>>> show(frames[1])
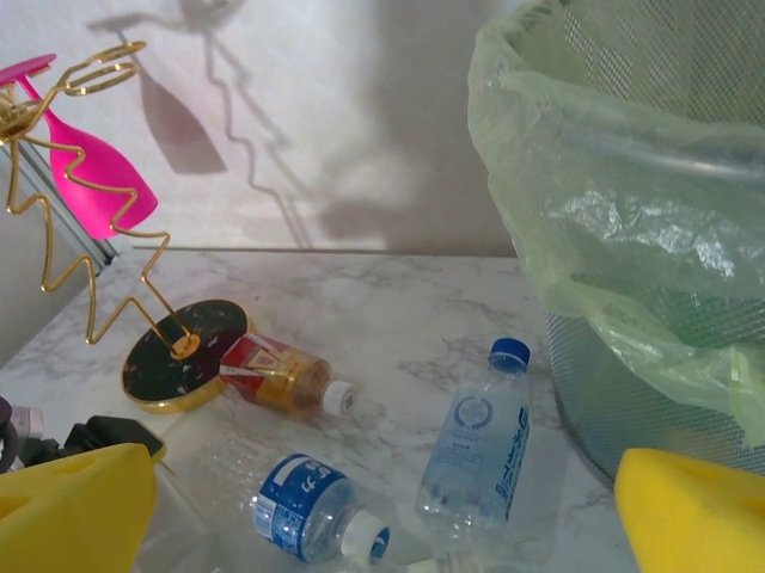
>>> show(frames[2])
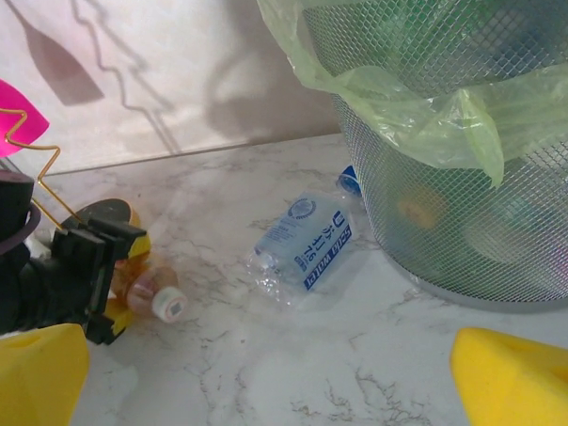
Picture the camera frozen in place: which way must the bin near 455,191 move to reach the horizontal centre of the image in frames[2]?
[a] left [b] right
[a]
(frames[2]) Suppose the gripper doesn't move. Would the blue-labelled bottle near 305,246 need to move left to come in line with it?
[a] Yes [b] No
[a]
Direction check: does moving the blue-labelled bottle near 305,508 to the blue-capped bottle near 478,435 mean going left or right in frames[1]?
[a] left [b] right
[b]
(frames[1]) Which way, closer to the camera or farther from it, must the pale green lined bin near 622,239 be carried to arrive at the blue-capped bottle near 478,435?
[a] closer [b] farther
[b]
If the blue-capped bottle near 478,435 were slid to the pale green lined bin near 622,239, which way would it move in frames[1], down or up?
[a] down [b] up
[b]
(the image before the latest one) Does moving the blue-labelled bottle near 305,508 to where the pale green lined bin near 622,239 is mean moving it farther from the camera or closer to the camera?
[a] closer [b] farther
[a]
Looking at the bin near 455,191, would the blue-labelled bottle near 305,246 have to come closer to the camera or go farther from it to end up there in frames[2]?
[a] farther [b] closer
[b]
